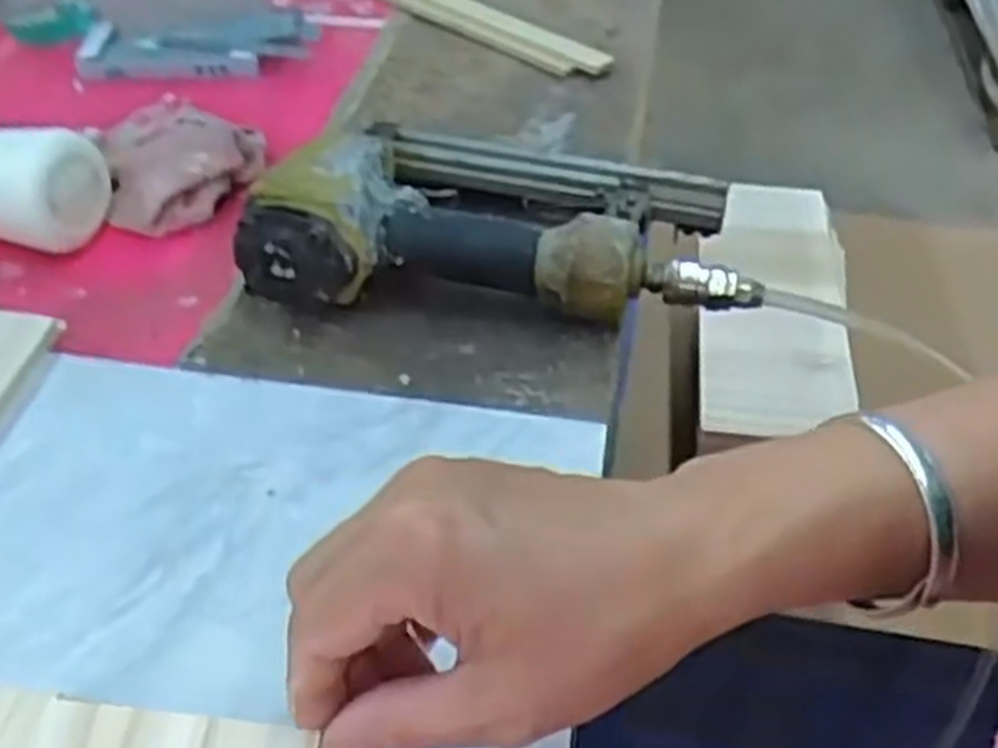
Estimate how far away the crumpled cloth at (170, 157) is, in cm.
61.4
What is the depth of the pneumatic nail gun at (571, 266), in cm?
55.6
